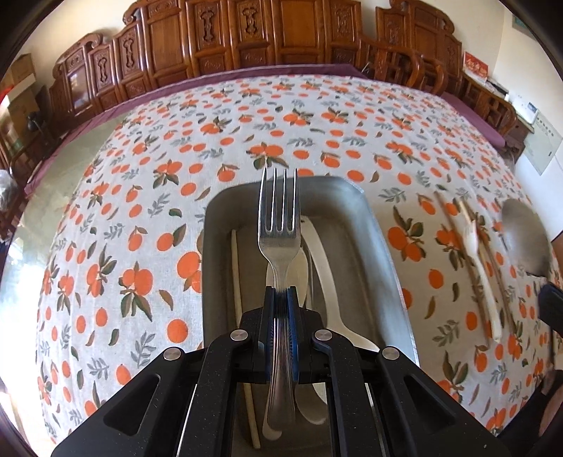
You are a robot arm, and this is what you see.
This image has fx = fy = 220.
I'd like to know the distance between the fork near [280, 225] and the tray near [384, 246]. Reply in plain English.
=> The straight-line distance between the fork near [280, 225] and the tray near [384, 246] is 7.1 centimetres.
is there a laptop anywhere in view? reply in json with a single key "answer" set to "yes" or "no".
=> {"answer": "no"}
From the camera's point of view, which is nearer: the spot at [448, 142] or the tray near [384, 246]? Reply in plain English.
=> Of the tray near [384, 246] and the spot at [448, 142], the one nearer the lens is the tray near [384, 246].
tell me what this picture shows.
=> a gripper holds a metal fork over a dark bin with utensils in it, with more utensils lying on the patterned tablecloth to the right and carved wooden furniture behind.
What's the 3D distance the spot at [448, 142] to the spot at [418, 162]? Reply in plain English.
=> In the real scene, the spot at [448, 142] and the spot at [418, 162] are separated by 15.6 centimetres, point to point.
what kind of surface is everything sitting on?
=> it's a table covered with a white cloth that has an orange floral pattern.
